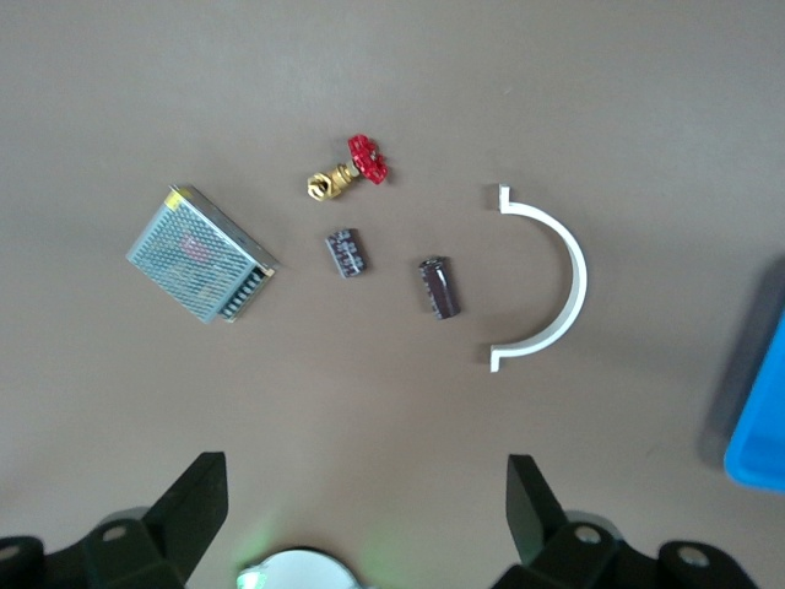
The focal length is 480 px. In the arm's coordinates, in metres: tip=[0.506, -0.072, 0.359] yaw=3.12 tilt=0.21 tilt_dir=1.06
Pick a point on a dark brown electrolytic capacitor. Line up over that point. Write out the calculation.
Dark brown electrolytic capacitor: pixel (432, 269)
Where the gripper would land: (419, 267)
Gap right in the image ~ 0.013 m
Gap up in the image ~ -0.002 m
Image right, in the arm's axes = (cos(yaw), sin(yaw)) = (cos(3.12), sin(3.12)) = (-1.000, 0.022)
Image up, in the arm's axes = (-sin(yaw), cos(yaw)) = (-0.022, -1.000)
Move = gap right * image right + gap up * image up = 0.013 * (-1.000, 0.022) + (-0.002) * (-0.022, -1.000) = (-0.013, 0.002) m
Goal = tip + move = (0.506, -0.072) + (-0.013, 0.002) = (0.493, -0.070) m
Distance to move = sqrt((-0.013)**2 + 0.002**2) = 0.013 m
Lined up before the move (within 0.02 m)? 0.013 < 0.02, so yes
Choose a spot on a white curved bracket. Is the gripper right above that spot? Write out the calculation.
White curved bracket: pixel (537, 342)
Where the gripper would land: (419, 267)
Gap right in the image ~ 0.126 m
Gap up in the image ~ -0.082 m
Image right, in the arm's axes = (cos(yaw), sin(yaw)) = (cos(3.12), sin(3.12)) = (-1.000, 0.022)
Image up, in the arm's axes = (-sin(yaw), cos(yaw)) = (-0.022, -1.000)
Move = gap right * image right + gap up * image up = 0.126 * (-1.000, 0.022) + (-0.082) * (-0.022, -1.000) = (-0.124, 0.085) m
Goal = tip + move = (0.506, -0.072) + (-0.124, 0.085) = (0.382, 0.013) m
Distance to move = sqrt((-0.124)**2 + 0.085**2) = 0.150 m
Lined up (within 0.02 m)? 0.150 >= 0.02, so no
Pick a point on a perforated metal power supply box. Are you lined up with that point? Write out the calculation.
Perforated metal power supply box: pixel (191, 250)
Where the gripper would land: (419, 267)
Gap right in the image ~ -0.242 m
Gap up in the image ~ 0.022 m
Image right, in the arm's axes = (cos(yaw), sin(yaw)) = (cos(3.12), sin(3.12)) = (-1.000, 0.022)
Image up, in the arm's axes = (-sin(yaw), cos(yaw)) = (-0.022, -1.000)
Move = gap right * image right + gap up * image up = -0.242 * (-1.000, 0.022) + 0.022 * (-0.022, -1.000) = (0.242, -0.027) m
Goal = tip + move = (0.506, -0.072) + (0.242, -0.027) = (0.748, -0.099) m
Distance to move = sqrt(0.242**2 + (-0.027)**2) = 0.244 m
Lined up (within 0.02 m)? 0.244 >= 0.02, so no
